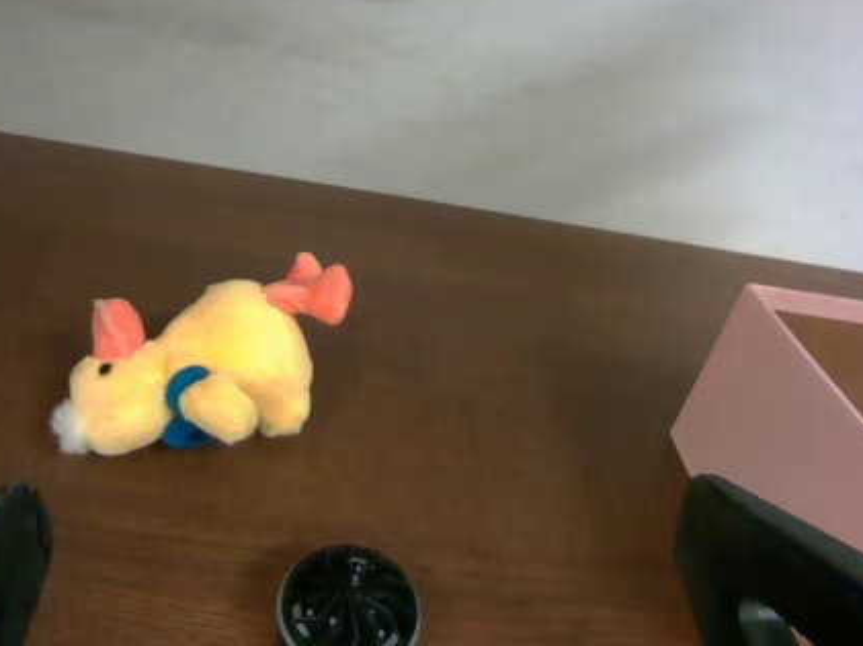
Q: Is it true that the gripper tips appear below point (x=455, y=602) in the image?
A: No.
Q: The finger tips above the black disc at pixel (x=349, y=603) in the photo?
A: Yes.
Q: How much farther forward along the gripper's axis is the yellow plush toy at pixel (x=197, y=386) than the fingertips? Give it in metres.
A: Looking down the gripper's axis, the fingertips are behind the yellow plush toy at pixel (x=197, y=386) by 0.177 metres.
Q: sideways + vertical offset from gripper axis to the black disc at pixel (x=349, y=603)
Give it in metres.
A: The in-plane displacement from the gripper axis to the black disc at pixel (x=349, y=603) amounts to 0.006 metres to the left and 0.136 metres down.
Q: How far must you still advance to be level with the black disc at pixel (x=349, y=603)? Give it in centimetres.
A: Moving straight along its axis, the tool tip reaches the level of the black disc at pixel (x=349, y=603) after 9.1 centimetres.
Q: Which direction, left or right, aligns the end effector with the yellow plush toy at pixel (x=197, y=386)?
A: To reach the yellow plush toy at pixel (x=197, y=386), the hand has to go left.
